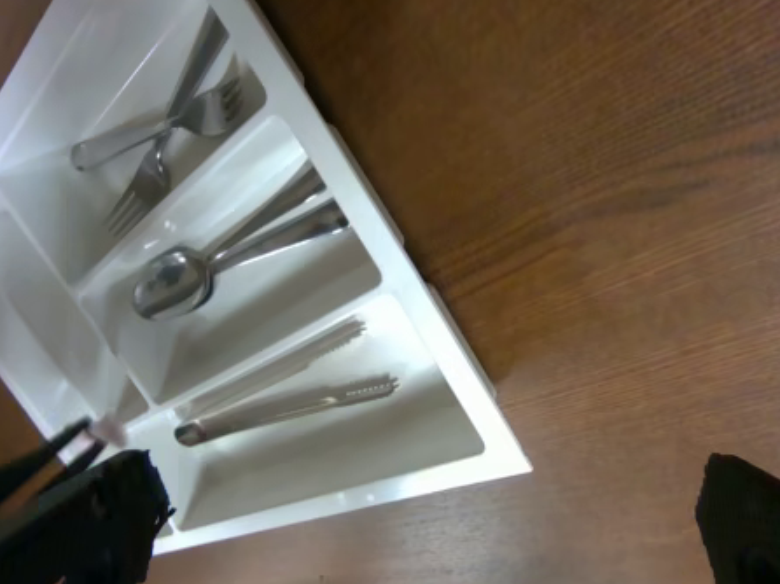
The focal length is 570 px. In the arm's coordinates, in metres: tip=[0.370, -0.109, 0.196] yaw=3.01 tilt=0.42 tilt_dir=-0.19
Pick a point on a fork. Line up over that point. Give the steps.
Fork: at (210, 111)
Going straight down, the gripper lands at: (605, 192)
Gap right in the image ≈ -0.224 m
Gap up in the image ≈ 0.026 m
Image right, in the arm's axes = (cos(yaw), sin(yaw)) = (cos(3.01), sin(3.01)) = (-0.991, 0.131)
Image up, in the arm's axes = (-sin(yaw), cos(yaw)) = (-0.131, -0.991)
Move = gap right × image right + gap up × image up = -0.224 × (-0.991, 0.131) + 0.026 × (-0.131, -0.991) = (0.219, -0.055) m
Target = tip + move = (0.370, -0.109) + (0.219, -0.055) = (0.589, -0.164) m
Length of the move = √(0.219² + (-0.055)²) = 0.226 m
Lined up already (within 0.02 m)? 0.226 ≥ 0.02, so no
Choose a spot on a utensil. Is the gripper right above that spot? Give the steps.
Utensil: at (249, 415)
Going straight down, the gripper lands at: (605, 192)
Gap right in the image ≈ -0.237 m
Gap up in the image ≈ -0.200 m
Image right, in the arm's axes = (cos(yaw), sin(yaw)) = (cos(3.01), sin(3.01)) = (-0.991, 0.131)
Image up, in the arm's axes = (-sin(yaw), cos(yaw)) = (-0.131, -0.991)
Move = gap right × image right + gap up × image up = -0.237 × (-0.991, 0.131) + (-0.200) × (-0.131, -0.991) = (0.261, 0.167) m
Target = tip + move = (0.370, -0.109) + (0.261, 0.167) = (0.631, 0.058) m
Length of the move = √(0.261² + 0.167²) = 0.310 m
Lined up (within 0.02 m)? 0.310 ≥ 0.02, so no
